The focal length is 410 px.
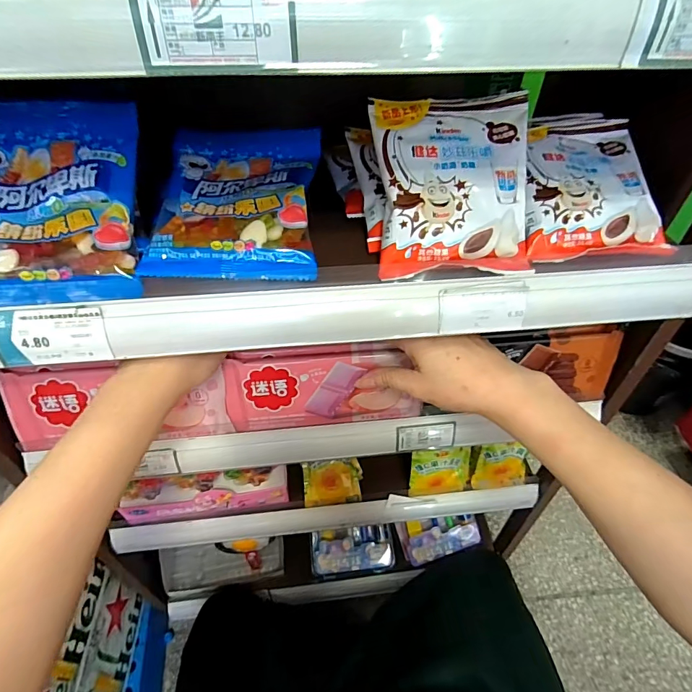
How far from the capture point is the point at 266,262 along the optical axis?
290 mm

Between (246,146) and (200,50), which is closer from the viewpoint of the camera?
(200,50)

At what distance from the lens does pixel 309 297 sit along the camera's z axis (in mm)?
296

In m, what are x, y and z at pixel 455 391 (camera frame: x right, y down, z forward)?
(0.084, 0.035, 0.317)

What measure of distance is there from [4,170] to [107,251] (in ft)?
0.30

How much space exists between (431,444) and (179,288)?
293mm

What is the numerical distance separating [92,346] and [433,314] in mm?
240

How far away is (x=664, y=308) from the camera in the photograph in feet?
1.07

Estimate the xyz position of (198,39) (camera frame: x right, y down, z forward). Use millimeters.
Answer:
(-60, -125, 169)

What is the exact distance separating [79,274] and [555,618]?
96.9 centimetres

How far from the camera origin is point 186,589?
0.70 meters

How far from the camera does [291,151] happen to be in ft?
1.14

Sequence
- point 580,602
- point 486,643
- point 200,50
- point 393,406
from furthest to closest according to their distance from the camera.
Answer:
point 580,602, point 486,643, point 393,406, point 200,50

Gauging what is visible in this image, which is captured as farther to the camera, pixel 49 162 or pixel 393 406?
pixel 393 406

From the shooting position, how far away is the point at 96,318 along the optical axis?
0.28 meters

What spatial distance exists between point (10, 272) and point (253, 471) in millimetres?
312

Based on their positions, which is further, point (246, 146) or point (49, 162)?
point (246, 146)

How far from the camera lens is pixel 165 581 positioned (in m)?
0.69

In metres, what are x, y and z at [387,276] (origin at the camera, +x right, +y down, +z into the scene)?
(0.030, -0.050, 0.298)

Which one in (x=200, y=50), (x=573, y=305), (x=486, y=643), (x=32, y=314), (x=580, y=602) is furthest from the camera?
(x=580, y=602)

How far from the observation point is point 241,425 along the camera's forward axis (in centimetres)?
40.8

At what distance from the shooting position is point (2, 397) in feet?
1.22

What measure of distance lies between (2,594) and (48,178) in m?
0.26
